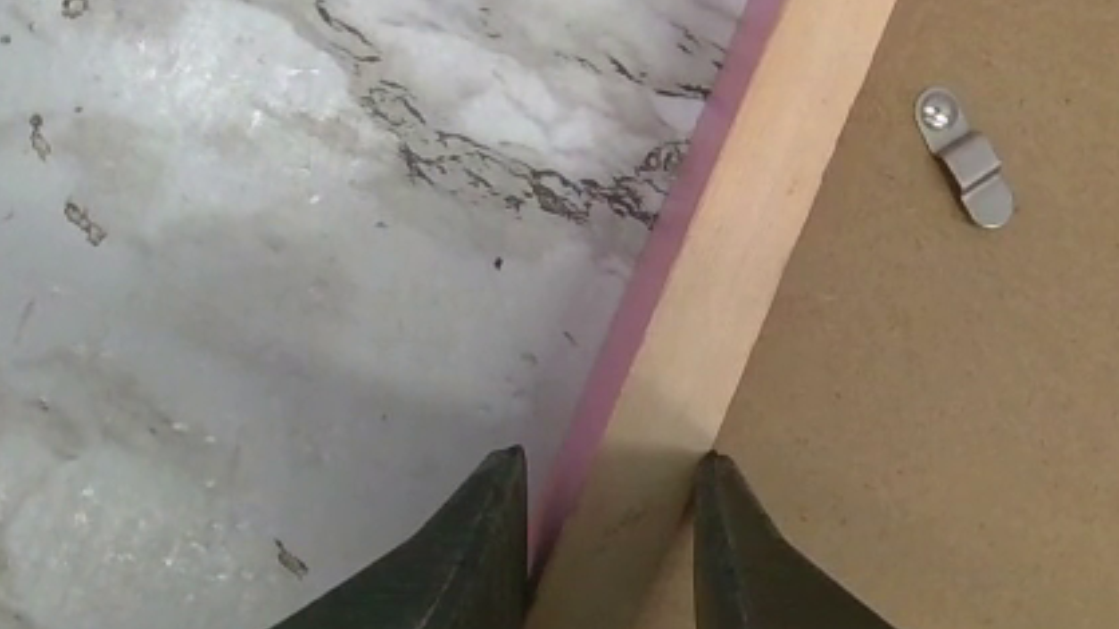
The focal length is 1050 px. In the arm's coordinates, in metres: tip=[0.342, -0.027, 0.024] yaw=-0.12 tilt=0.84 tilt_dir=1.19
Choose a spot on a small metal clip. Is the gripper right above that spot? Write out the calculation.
Small metal clip: pixel (957, 145)
Spot straight below the gripper: (612, 477)
Gap right in the picture: about 0.054 m
Gap up in the picture: about 0.048 m
Picture right, in the arm's axes = (cos(yaw), sin(yaw)) = (cos(-0.12), sin(-0.12)) = (0.993, -0.120)
Picture up, in the arm's axes = (-sin(yaw), cos(yaw)) = (0.120, 0.993)
Move = gap right * picture right + gap up * picture up = 0.054 * (0.993, -0.120) + 0.048 * (0.120, 0.993) = (0.059, 0.041) m
Goal = tip + move = (0.342, -0.027) + (0.059, 0.041) = (0.401, 0.014) m
Distance to move = sqrt(0.059^2 + 0.041^2) = 0.072 m
Lined up (within 0.02 m)? 0.072 >= 0.02, so no
